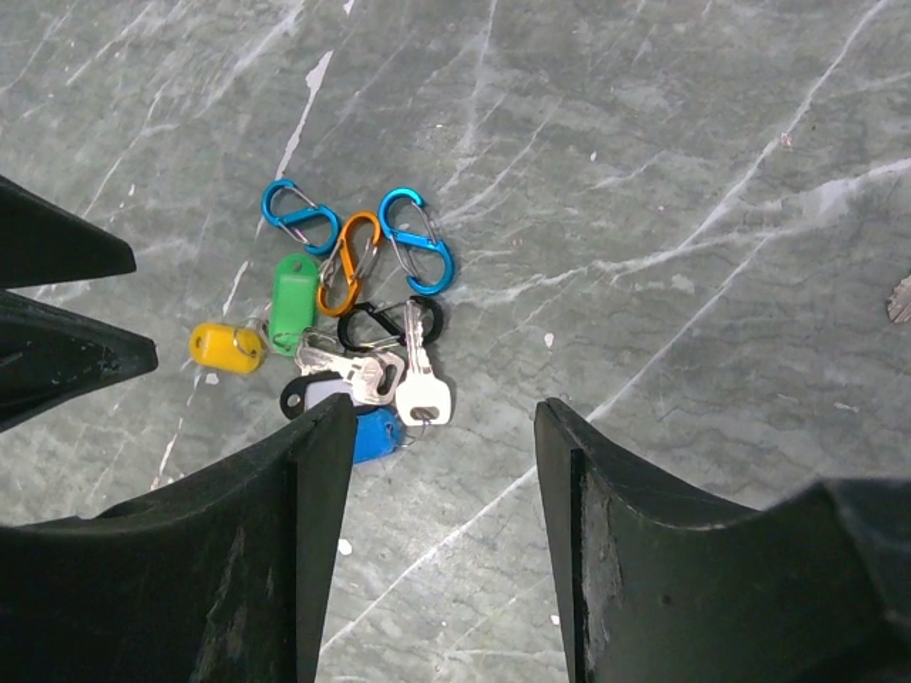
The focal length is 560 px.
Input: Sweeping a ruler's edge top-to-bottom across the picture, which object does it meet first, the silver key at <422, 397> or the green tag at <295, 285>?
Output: the green tag
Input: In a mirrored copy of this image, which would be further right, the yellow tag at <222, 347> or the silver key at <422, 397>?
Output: the yellow tag
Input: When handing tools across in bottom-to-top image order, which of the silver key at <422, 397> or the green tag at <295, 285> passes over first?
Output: the silver key
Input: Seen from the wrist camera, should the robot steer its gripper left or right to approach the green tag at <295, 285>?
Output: left
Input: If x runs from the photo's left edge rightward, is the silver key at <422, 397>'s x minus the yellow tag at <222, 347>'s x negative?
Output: no
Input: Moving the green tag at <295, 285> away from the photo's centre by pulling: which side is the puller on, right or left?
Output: left
